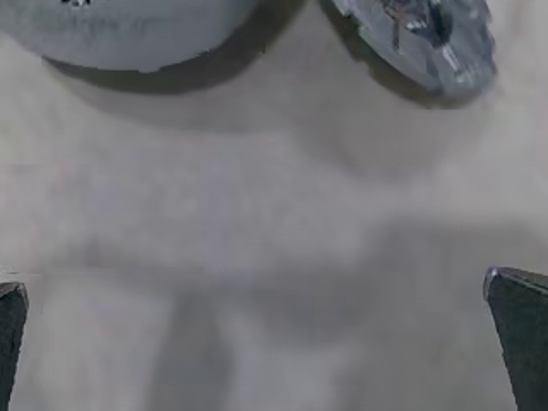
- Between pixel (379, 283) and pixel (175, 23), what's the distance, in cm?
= 9.0
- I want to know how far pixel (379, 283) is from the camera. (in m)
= 0.187
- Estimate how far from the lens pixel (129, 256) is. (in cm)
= 18.0
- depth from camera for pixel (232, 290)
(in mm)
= 180
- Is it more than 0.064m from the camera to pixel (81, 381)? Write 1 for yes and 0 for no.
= 1
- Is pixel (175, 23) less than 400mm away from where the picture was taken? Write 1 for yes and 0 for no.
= 1
